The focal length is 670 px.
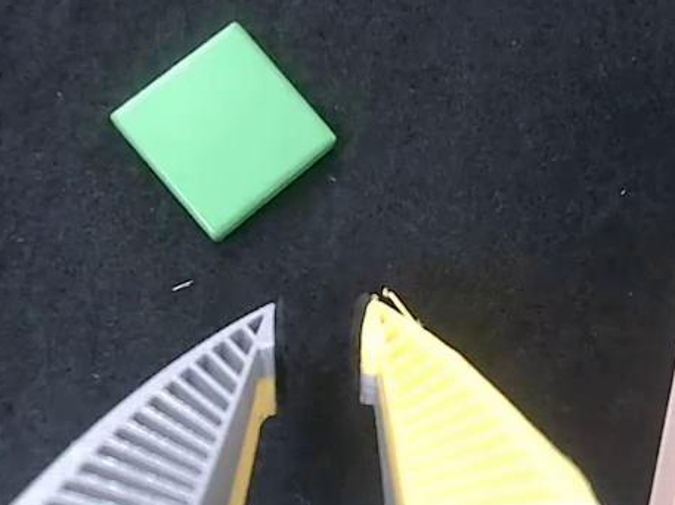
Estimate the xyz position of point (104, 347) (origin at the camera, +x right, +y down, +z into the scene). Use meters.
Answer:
(-0.048, 0.020, 0.139)

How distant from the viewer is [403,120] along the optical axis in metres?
0.15

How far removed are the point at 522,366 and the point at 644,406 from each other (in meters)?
0.03

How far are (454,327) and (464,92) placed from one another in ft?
0.17

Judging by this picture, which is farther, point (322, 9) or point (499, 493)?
point (322, 9)

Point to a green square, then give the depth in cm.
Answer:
(222,129), 13.8 cm

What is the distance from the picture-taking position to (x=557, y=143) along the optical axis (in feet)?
0.51

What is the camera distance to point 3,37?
142 mm

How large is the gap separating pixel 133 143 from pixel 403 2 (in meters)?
0.07

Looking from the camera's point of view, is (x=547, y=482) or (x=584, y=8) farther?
(x=584, y=8)

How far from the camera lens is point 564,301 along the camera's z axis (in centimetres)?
15.2

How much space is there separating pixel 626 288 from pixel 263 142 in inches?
3.44

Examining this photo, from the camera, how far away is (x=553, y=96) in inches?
6.11

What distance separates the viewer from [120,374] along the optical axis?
0.457ft

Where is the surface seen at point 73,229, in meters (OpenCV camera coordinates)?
(-0.056, -0.005, 0.140)

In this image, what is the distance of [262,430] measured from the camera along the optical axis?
14.2 cm

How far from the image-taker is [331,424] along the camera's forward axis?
144 millimetres
